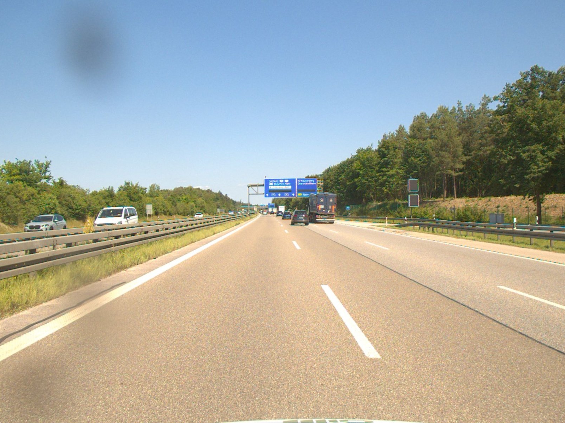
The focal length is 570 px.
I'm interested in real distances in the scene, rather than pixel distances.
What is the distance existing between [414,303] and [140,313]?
4.42 m

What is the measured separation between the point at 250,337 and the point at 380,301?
335cm

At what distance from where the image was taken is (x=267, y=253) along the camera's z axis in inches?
787

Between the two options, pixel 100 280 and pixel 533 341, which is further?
pixel 100 280

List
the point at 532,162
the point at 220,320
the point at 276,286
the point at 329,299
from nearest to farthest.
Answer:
the point at 220,320, the point at 329,299, the point at 276,286, the point at 532,162

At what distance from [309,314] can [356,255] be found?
1114 cm

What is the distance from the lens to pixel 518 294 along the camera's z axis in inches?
410

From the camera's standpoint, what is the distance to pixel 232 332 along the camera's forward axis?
23.4ft

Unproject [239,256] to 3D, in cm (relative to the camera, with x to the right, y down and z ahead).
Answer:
(-141, 142, 1897)

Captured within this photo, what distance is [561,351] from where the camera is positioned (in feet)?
20.5

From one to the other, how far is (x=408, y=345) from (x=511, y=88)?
58.2m

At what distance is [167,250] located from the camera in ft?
66.4

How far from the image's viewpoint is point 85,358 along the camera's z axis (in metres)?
5.90

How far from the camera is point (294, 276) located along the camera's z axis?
13.3m

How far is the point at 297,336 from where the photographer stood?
6.90 metres

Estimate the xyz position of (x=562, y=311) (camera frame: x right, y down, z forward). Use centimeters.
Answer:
(431, 148, 869)

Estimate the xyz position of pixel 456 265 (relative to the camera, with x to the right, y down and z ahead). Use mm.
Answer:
(4881, 1463, 15930)

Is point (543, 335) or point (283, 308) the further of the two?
point (283, 308)

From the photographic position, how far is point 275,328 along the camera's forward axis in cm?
743

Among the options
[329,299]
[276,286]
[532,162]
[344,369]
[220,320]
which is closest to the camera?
[344,369]

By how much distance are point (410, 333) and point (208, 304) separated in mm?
3571

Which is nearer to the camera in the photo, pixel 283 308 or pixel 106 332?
pixel 106 332

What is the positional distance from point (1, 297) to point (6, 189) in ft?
232
